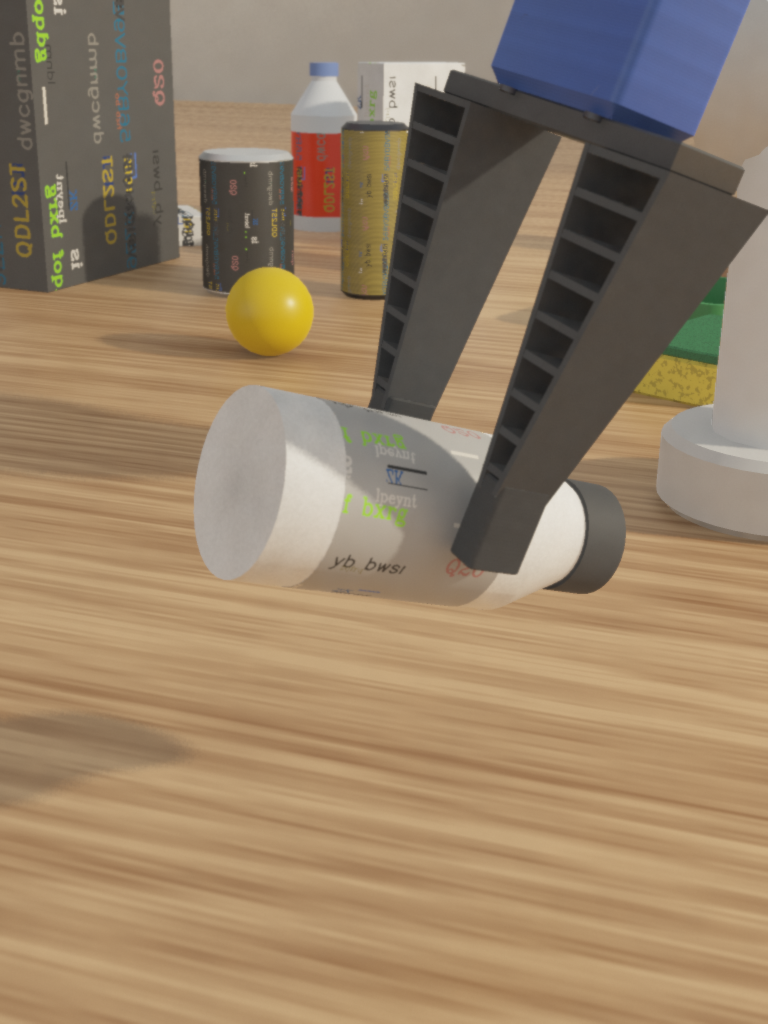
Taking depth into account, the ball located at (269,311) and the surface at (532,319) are 0.544 m apart.
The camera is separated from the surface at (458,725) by 0.394 m.
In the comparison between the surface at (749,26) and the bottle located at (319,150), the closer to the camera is the surface at (749,26).
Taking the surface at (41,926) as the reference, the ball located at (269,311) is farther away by 0.500 m.
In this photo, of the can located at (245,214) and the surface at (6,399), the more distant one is the can located at (245,214).
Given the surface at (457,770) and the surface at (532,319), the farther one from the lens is the surface at (457,770).
